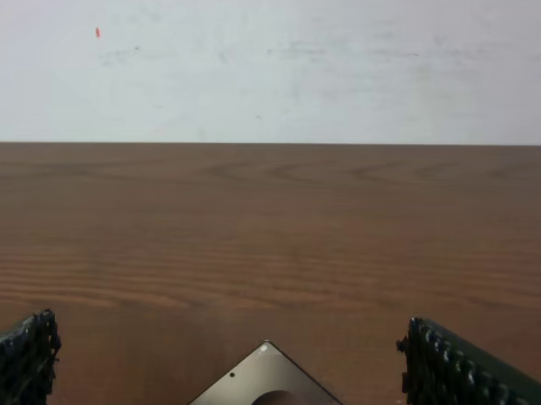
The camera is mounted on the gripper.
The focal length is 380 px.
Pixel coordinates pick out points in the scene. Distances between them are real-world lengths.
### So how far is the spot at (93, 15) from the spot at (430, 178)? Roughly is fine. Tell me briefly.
Just about 51 cm.

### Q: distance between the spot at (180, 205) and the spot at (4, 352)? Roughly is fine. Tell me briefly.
Around 38 cm, point to point.

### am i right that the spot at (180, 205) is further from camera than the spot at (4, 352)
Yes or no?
Yes

